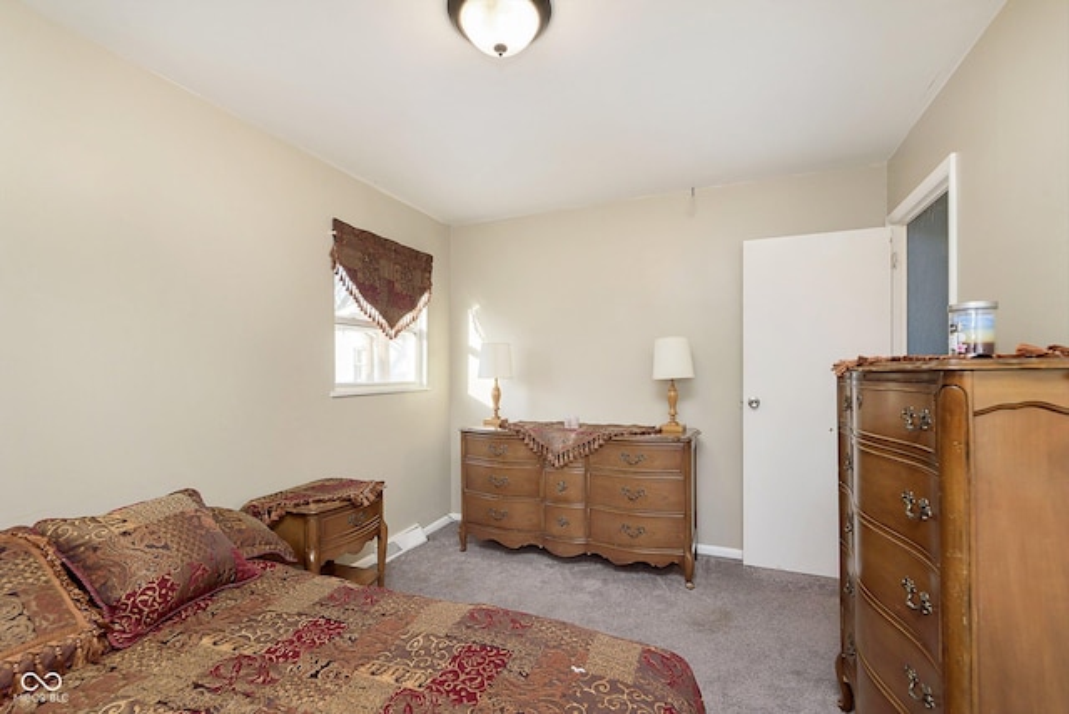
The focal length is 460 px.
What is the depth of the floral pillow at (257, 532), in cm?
195.9
